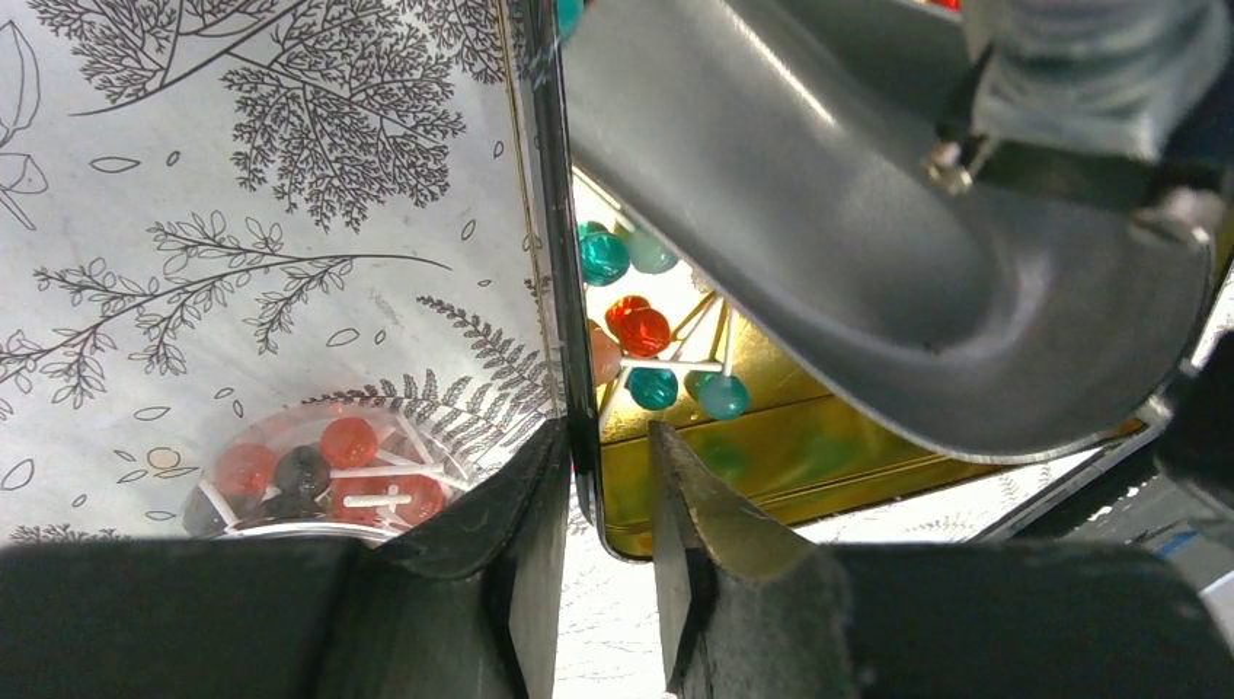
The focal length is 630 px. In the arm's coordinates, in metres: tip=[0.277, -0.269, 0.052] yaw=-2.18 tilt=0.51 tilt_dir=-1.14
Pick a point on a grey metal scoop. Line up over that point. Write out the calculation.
Grey metal scoop: at (982, 313)
Where the gripper would land: (575, 363)
Error right in the image ~ 0.103 m
Error up in the image ~ 0.020 m
Image right, in the arm's axes = (cos(yaw), sin(yaw)) = (cos(-2.18), sin(-2.18)) = (-0.572, -0.820)
Image up, in the arm's axes = (-sin(yaw), cos(yaw)) = (0.820, -0.572)
Move = error right * image right + error up * image up = 0.103 * (-0.572, -0.820) + 0.020 * (0.820, -0.572) = (-0.043, -0.096) m
Goal = tip + move = (0.277, -0.269) + (-0.043, -0.096) = (0.234, -0.365) m
Distance to move = sqrt((-0.043)**2 + (-0.096)**2) = 0.105 m
Already lined up (within 0.02 m)? 0.105 >= 0.02, so no
